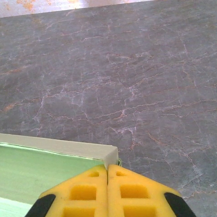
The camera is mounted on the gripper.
The camera depth at the box seen at (30, 167) is 127 millimetres.
The point at (21, 16) appears at a camera distance of 527 millimetres.
The depth of the point at (161, 41) is 330 millimetres.
The point at (79, 209) appears at a camera distance of 59 millimetres.
